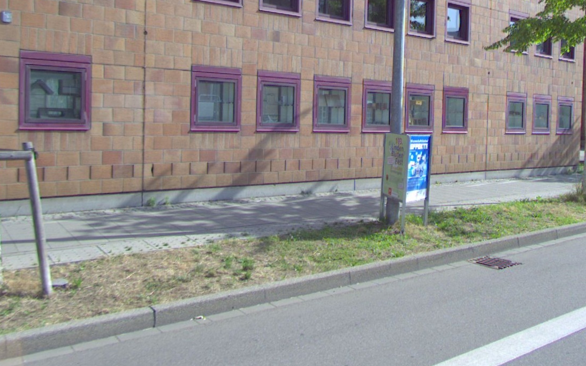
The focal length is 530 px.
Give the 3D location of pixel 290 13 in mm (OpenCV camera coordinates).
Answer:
(-41, -2902, 9244)

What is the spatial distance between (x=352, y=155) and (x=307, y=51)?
85.4 inches

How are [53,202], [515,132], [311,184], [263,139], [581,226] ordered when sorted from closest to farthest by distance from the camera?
1. [53,202]
2. [581,226]
3. [263,139]
4. [311,184]
5. [515,132]

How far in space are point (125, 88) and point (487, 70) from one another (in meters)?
8.60

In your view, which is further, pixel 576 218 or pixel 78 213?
pixel 576 218

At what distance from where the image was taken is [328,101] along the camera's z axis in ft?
33.3

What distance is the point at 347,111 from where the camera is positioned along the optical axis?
10162mm

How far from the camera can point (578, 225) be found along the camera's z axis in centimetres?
796

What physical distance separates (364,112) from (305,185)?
1.91 meters

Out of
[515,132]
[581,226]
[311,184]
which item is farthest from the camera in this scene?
[515,132]

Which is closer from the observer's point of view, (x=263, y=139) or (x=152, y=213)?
(x=152, y=213)

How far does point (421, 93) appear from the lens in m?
11.7

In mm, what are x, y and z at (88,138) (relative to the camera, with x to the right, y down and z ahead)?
(-2900, -614, 7654)

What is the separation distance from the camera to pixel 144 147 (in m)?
8.10

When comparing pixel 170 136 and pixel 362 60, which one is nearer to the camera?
pixel 170 136

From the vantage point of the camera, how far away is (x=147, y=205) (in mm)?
8187

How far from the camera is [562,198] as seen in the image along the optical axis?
9.95 metres

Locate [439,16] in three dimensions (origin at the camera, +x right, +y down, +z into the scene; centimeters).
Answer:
(323, -352, 1133)

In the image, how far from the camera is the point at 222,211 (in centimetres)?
781

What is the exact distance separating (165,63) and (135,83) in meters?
0.55

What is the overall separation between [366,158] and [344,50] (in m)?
2.11

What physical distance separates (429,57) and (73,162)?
746 cm

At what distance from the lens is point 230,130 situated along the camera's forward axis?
8.85 metres
